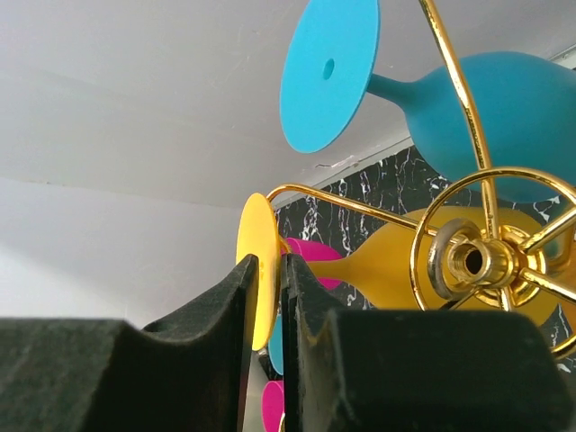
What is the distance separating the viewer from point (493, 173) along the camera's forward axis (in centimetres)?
10.6

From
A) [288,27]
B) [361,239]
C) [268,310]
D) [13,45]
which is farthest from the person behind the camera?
[361,239]

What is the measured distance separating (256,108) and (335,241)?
0.977ft

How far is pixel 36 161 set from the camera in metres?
0.70

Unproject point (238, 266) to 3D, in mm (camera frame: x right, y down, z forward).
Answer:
(-17, 17, 123)

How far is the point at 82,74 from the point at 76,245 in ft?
1.55

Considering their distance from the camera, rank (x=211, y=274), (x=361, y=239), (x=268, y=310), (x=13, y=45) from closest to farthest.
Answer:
1. (x=268, y=310)
2. (x=13, y=45)
3. (x=361, y=239)
4. (x=211, y=274)

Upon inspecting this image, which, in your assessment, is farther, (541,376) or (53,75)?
(53,75)

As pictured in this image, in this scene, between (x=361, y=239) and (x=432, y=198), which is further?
(x=361, y=239)

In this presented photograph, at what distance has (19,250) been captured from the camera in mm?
741

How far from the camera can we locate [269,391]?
526mm

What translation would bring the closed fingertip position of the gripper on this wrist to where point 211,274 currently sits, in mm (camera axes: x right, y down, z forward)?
(-198, 128, 791)

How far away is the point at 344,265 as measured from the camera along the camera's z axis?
190 millimetres

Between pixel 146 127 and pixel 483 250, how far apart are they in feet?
1.93

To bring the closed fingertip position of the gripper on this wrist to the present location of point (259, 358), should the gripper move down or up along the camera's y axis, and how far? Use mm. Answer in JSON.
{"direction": "down", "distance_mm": 320}

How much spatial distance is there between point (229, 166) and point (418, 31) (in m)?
0.44

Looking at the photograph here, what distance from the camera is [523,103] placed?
0.555ft

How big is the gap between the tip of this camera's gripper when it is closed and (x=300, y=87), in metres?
0.08

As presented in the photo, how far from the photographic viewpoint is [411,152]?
54.7cm

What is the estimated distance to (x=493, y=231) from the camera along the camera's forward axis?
10.5 centimetres

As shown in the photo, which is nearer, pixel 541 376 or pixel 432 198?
pixel 541 376

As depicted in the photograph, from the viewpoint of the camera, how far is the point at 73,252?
31.12 inches

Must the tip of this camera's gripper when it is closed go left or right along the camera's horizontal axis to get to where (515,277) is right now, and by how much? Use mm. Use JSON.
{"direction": "right", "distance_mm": 72}

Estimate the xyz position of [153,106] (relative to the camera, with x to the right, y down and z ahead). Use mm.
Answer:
(-201, -168, 524)

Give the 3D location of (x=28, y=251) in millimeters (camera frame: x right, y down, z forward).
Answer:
(-557, 69, 749)

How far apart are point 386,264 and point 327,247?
0.33 metres

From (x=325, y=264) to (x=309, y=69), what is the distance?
96 mm
